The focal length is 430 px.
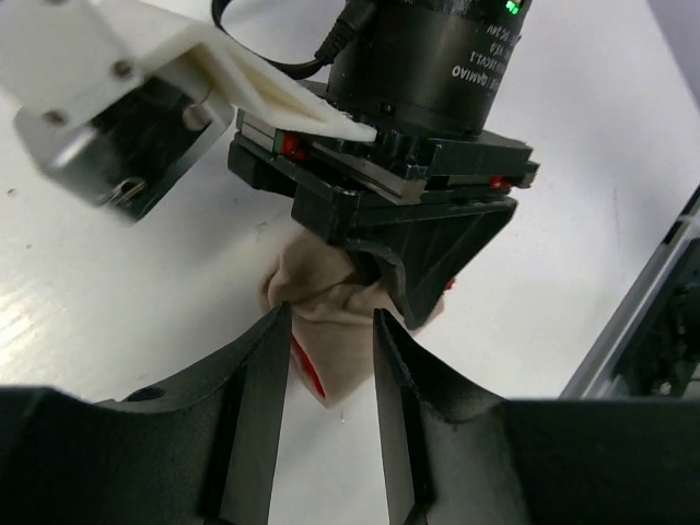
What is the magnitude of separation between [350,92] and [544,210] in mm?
247

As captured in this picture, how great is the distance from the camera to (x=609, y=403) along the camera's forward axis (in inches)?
1.30

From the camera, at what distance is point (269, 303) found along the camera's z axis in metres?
0.199

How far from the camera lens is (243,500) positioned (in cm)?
8.6

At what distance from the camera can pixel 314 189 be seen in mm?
117

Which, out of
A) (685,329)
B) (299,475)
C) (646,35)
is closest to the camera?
(299,475)

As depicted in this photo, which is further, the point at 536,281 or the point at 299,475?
the point at 536,281

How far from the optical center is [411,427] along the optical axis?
6.0cm

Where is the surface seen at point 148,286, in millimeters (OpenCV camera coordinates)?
(-89, 9, 190)

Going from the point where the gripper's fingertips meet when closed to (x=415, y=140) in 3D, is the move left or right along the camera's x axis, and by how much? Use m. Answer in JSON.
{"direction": "right", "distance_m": 0.023}

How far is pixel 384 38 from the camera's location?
122 mm

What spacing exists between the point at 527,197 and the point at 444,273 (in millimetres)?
166

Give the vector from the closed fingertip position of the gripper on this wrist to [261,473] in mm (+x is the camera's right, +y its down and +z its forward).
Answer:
(-15, 33, -46)

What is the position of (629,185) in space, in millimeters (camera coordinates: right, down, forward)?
(260, -74, 392)

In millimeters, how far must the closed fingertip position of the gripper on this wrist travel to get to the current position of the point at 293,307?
47

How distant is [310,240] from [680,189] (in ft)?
1.445

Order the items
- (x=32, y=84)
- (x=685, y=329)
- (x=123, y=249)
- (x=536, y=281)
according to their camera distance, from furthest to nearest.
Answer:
(x=685, y=329) > (x=536, y=281) > (x=123, y=249) > (x=32, y=84)

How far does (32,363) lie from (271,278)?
0.104m

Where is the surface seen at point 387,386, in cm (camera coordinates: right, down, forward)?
(0.9, 2.7, 9.5)

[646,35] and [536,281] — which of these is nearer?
[536,281]

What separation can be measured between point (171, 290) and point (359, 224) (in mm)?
115

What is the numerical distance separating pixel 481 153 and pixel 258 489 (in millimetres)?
111

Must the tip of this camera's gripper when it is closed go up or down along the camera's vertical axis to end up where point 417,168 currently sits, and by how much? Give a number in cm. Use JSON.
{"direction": "up", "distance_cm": 4.1}

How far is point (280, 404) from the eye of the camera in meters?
0.127

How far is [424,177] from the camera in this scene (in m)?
0.109

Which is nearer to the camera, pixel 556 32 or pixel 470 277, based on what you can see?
pixel 470 277

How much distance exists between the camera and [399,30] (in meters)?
0.120
